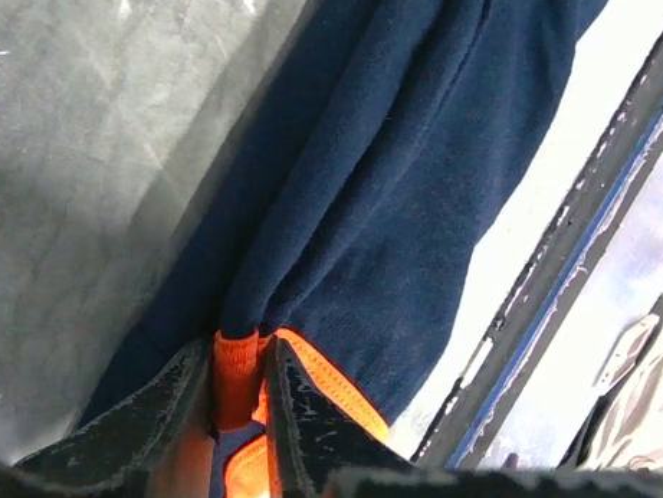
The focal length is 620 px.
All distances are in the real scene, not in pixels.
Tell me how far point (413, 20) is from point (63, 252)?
0.307ft

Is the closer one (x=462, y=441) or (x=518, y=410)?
(x=462, y=441)

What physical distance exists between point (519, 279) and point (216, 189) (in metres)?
0.242

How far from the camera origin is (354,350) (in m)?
0.181

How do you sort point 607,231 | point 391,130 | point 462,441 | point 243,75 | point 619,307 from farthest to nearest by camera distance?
point 619,307, point 607,231, point 462,441, point 391,130, point 243,75

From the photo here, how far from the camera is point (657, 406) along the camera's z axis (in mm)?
1068

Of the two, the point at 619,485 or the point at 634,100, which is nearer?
the point at 619,485

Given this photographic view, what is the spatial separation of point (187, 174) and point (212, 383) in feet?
0.147

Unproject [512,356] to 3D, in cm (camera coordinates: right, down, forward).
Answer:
(10.9, 6.6, 38.7)

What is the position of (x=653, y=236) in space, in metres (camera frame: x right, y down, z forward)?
(0.286, -0.010, 0.585)

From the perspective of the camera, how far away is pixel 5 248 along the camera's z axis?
104 mm

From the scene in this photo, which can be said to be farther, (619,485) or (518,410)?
(518,410)

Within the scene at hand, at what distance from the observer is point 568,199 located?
0.347 meters

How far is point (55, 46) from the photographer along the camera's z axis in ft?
0.318

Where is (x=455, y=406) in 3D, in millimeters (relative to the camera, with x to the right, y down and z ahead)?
(68, 88, 351)

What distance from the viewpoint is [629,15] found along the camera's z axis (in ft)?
0.970

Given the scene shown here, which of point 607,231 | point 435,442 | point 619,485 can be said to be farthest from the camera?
point 607,231

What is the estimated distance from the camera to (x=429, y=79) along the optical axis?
6.03 inches

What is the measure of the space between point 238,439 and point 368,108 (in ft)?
0.294

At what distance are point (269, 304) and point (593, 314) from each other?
436 millimetres

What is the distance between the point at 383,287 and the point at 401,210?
22mm

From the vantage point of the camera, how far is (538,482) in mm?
34

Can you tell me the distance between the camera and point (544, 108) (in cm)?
20.1
